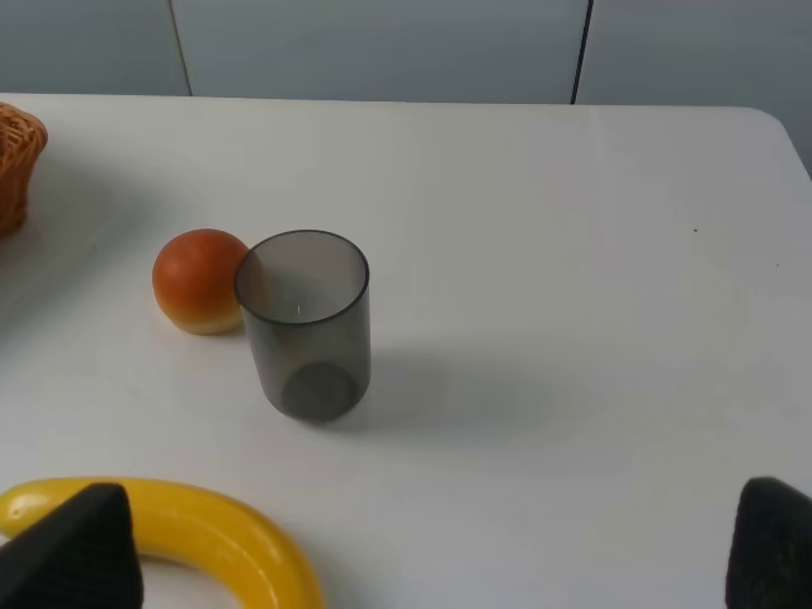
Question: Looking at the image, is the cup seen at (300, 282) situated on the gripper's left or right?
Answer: left

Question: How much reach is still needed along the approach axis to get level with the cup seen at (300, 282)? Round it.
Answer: about 31 centimetres

